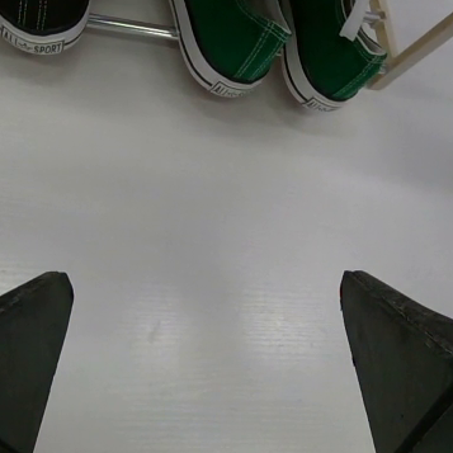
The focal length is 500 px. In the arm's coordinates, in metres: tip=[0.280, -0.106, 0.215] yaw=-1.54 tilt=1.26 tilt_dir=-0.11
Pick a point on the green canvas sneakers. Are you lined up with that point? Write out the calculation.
Green canvas sneakers: pixel (240, 4)
Spot straight below the gripper: (92, 347)
Gap right in the picture ~ 0.067 m
Gap up in the picture ~ 0.229 m
Picture right, in the arm's axes = (cos(yaw), sin(yaw)) = (cos(-1.54), sin(-1.54)) = (0.031, -1.000)
Picture up, in the arm's axes = (-sin(yaw), cos(yaw)) = (1.000, 0.031)
Move = gap right * picture right + gap up * picture up = 0.067 * (0.031, -1.000) + 0.229 * (1.000, 0.031) = (0.231, -0.060) m
Target = tip + move = (0.280, -0.106) + (0.231, -0.060) = (0.511, -0.166) m
Distance to move = sqrt(0.231**2 + (-0.060)**2) = 0.239 m
Lined up (within 0.02 m)? 0.239 >= 0.02, so no
